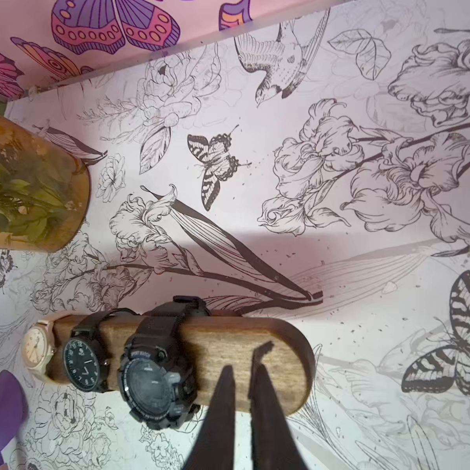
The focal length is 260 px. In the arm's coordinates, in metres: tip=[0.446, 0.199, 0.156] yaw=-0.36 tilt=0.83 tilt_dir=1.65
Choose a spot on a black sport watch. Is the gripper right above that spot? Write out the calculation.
Black sport watch: at (153, 377)
Spot straight below the gripper: (287, 356)
Error right in the picture ≈ -0.081 m
Error up in the picture ≈ -0.015 m
Picture right, in the arm's axes = (cos(yaw), sin(yaw)) = (cos(-0.36), sin(-0.36)) = (0.936, -0.352)
Picture up, in the arm's axes = (-sin(yaw), cos(yaw)) = (0.352, 0.936)
Move = error right × picture right + error up × picture up = -0.081 × (0.936, -0.352) + (-0.015) × (0.352, 0.936) = (-0.081, 0.014) m
Target = tip + move = (0.446, 0.199) + (-0.081, 0.014) = (0.365, 0.213) m
Distance to move = √((-0.081)² + 0.014²) = 0.082 m
Lined up (within 0.02 m)? 0.082 ≥ 0.02, so no
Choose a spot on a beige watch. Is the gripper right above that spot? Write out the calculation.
Beige watch: at (35, 345)
Spot straight below the gripper: (287, 356)
Error right in the picture ≈ -0.211 m
Error up in the picture ≈ -0.006 m (measured in the arm's xy plane; from this camera angle, the point appears above the landing spot)
Picture right, in the arm's axes = (cos(yaw), sin(yaw)) = (cos(-0.36), sin(-0.36)) = (0.936, -0.352)
Picture up, in the arm's axes = (-sin(yaw), cos(yaw)) = (0.352, 0.936)
Move = error right × picture right + error up × picture up = -0.211 × (0.936, -0.352) + (-0.006) × (0.352, 0.936) = (-0.200, 0.069) m
Target = tip + move = (0.446, 0.199) + (-0.200, 0.069) = (0.246, 0.268) m
Distance to move = √((-0.200)² + 0.069²) = 0.212 m
Lined up (within 0.02 m)? 0.212 ≥ 0.02, so no
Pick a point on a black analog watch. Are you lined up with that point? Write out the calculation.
Black analog watch: at (84, 364)
Spot straight below the gripper: (287, 356)
Error right in the picture ≈ -0.155 m
Error up in the picture ≈ -0.016 m
Picture right, in the arm's axes = (cos(yaw), sin(yaw)) = (cos(-0.36), sin(-0.36)) = (0.936, -0.352)
Picture up, in the arm's axes = (-sin(yaw), cos(yaw)) = (0.352, 0.936)
Move = error right × picture right + error up × picture up = -0.155 × (0.936, -0.352) + (-0.016) × (0.352, 0.936) = (-0.151, 0.040) m
Target = tip + move = (0.446, 0.199) + (-0.151, 0.040) = (0.295, 0.239) m
Distance to move = √((-0.151)² + 0.040²) = 0.156 m
Lined up (within 0.02 m)? 0.156 ≥ 0.02, so no
